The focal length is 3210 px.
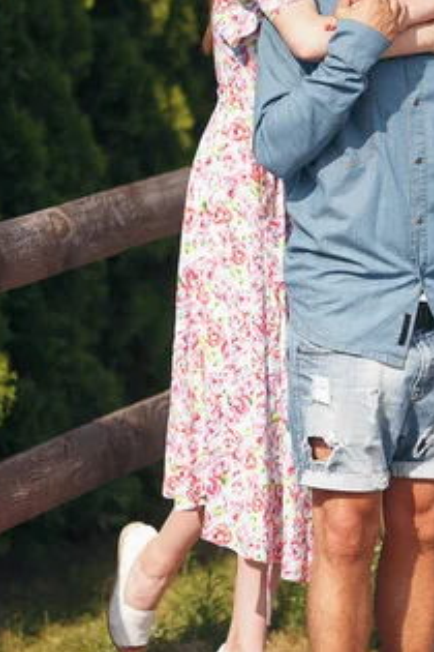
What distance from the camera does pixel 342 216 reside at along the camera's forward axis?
654cm

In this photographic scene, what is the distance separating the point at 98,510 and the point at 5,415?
85 centimetres

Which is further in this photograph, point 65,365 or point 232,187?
point 65,365

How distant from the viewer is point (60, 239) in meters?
7.56

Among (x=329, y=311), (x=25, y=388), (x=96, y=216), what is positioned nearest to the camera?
(x=329, y=311)

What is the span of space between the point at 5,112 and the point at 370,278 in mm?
3154

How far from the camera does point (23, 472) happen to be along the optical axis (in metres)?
7.30

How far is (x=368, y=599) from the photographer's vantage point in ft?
22.2

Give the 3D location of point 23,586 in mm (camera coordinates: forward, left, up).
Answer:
(9812, 591, -796)

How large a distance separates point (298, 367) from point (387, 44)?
28.7 inches

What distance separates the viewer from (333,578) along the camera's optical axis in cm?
666

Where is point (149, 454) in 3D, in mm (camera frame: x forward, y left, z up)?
(8335, 174, -333)

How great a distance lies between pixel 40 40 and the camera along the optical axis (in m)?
9.74

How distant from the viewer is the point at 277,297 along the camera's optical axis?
23.8ft

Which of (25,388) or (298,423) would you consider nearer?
(298,423)

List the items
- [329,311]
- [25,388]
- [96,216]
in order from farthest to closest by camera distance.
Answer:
[25,388]
[96,216]
[329,311]

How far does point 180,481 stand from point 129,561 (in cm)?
30

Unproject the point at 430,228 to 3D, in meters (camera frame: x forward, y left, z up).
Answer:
(6.56, -0.44, 0.20)

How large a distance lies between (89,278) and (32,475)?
2.73m

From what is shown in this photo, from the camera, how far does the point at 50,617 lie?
9199 millimetres

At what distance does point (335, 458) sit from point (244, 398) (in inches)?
30.7

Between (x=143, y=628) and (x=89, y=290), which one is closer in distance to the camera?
(x=143, y=628)

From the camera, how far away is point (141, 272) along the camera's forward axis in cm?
1072
